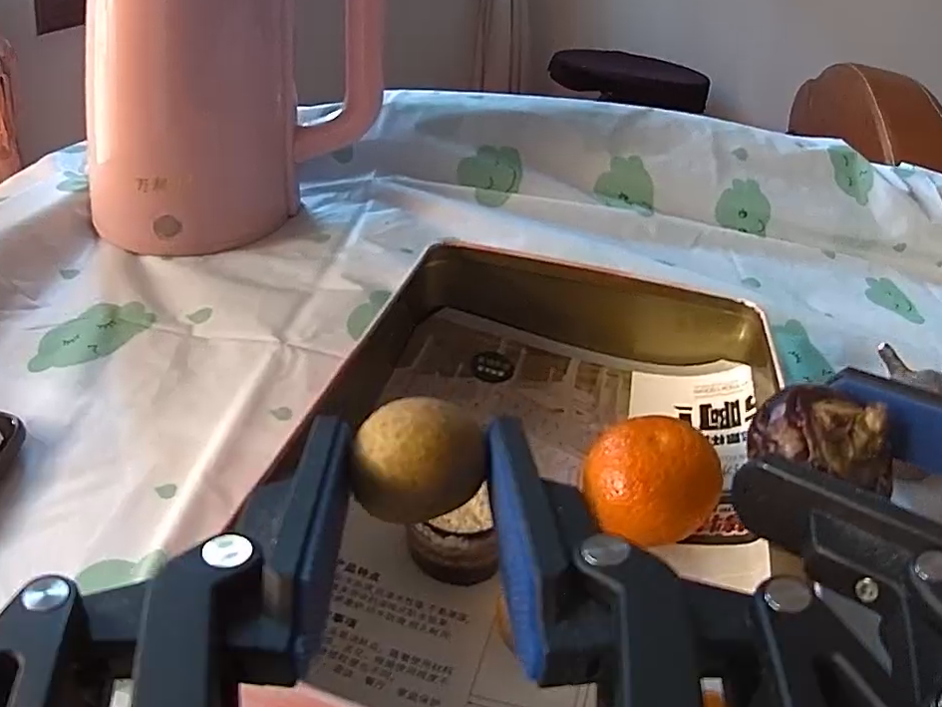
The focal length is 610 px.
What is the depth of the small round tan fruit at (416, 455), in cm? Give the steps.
True size: about 2.4 cm
Edges: (409, 398), (424, 520)
Size in the image = sqrt((424 - 409)^2 + (520 - 398)^2) = 123 px
Distance from the camera = focal length * true size / size in the image = 610 * 2.4 / 123 = 11.9 cm
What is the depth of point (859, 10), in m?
1.794
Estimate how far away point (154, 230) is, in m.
0.332
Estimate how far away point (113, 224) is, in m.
0.337
